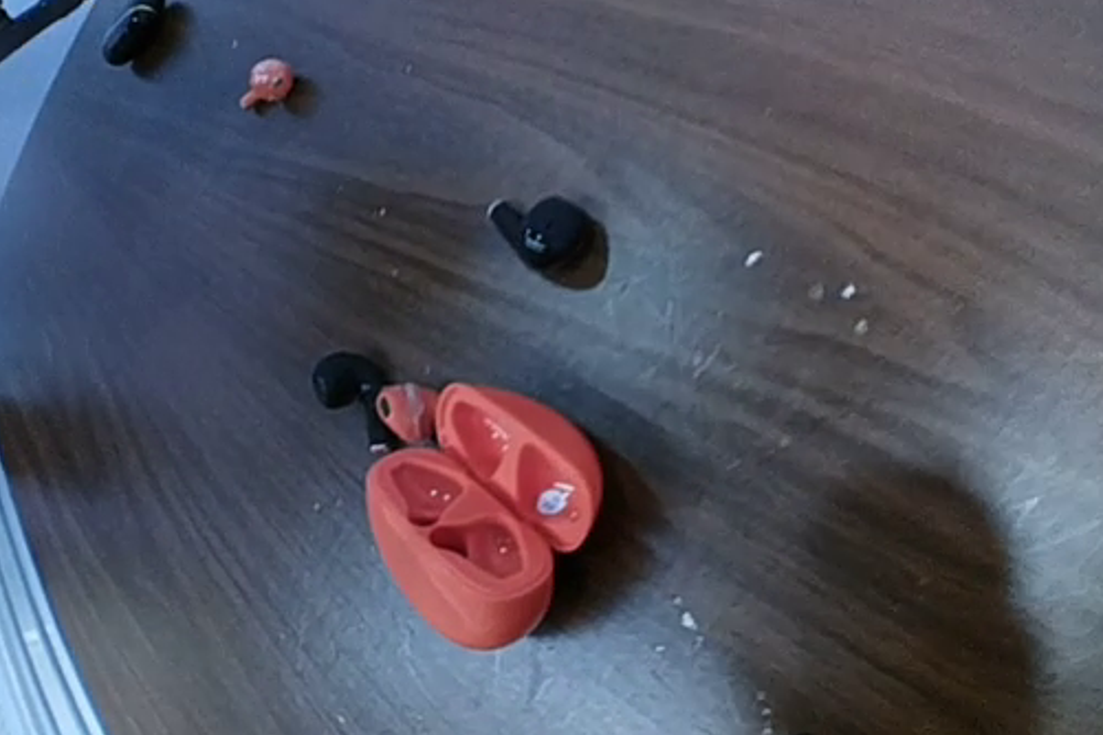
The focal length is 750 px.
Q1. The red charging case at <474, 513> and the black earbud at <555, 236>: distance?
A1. Roughly 6.4 cm in a straight line.

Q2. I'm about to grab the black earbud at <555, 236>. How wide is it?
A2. My estimate is 1.6 cm.

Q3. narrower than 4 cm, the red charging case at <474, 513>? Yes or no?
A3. No.

